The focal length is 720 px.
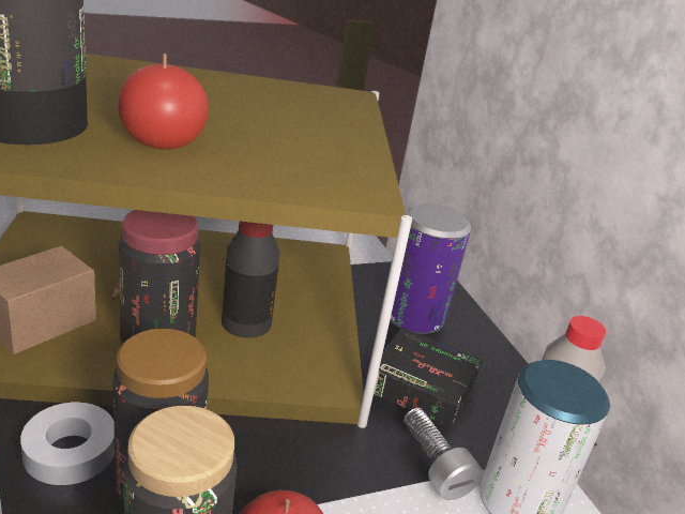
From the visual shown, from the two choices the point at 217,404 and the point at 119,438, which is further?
the point at 217,404

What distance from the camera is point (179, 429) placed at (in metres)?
0.415

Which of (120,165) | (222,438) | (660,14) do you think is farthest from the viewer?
(660,14)

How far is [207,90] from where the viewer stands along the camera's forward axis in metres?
0.682

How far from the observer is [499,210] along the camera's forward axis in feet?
3.597

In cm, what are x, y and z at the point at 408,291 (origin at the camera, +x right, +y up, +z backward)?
(6.6, -3.5, -72.2)

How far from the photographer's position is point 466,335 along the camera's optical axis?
2.483ft

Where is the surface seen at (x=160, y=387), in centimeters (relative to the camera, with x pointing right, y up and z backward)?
(-11.3, -8.1, -45.3)

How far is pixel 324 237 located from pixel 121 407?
0.457 metres

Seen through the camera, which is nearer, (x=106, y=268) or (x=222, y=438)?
(x=222, y=438)

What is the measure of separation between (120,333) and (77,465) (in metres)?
0.140

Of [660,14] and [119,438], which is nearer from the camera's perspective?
[119,438]

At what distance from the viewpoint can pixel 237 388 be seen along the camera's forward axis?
0.614 metres

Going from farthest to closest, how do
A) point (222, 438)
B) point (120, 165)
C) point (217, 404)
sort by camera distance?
point (217, 404) > point (120, 165) > point (222, 438)

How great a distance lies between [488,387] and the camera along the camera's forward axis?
0.690m

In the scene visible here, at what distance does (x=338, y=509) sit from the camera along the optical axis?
0.544m

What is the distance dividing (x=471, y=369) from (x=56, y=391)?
14.06 inches

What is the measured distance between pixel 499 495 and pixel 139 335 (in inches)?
11.36

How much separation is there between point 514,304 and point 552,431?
60.0cm

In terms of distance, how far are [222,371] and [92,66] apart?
31.4 centimetres

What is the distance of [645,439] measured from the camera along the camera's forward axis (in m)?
0.862

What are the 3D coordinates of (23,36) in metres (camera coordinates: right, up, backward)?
(-0.214, 0.147, -0.490)

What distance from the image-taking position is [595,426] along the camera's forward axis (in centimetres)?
49.4
